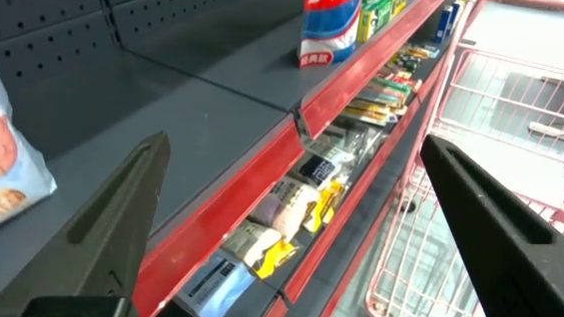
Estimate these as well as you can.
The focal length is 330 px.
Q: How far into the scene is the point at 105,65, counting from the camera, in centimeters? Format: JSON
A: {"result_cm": 45}
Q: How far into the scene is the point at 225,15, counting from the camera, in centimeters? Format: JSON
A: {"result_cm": 59}
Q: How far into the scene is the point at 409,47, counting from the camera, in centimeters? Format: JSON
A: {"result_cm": 141}
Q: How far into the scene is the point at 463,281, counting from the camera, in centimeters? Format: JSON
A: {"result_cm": 117}
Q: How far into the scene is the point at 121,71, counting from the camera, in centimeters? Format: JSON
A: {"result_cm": 43}
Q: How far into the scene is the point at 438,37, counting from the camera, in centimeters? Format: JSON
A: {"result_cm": 148}
